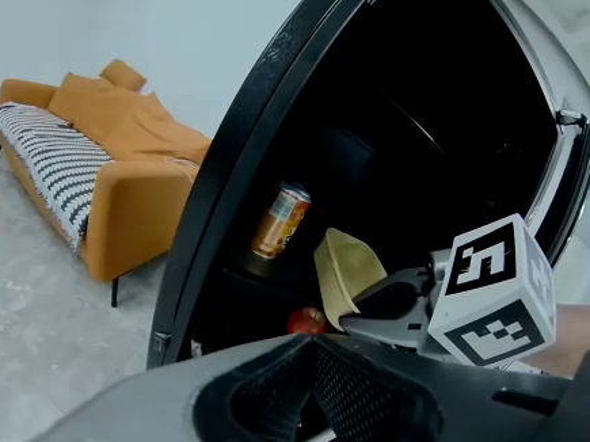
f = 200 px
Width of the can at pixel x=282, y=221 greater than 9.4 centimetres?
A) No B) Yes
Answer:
A
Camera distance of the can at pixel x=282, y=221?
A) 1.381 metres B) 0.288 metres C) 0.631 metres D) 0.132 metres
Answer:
B
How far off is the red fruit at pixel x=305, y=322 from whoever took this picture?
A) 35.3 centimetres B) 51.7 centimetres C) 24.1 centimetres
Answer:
A
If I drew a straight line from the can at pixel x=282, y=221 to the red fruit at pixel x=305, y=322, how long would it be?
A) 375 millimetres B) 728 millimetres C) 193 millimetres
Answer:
C
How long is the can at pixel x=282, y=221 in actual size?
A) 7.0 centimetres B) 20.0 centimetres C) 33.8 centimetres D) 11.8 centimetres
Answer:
D
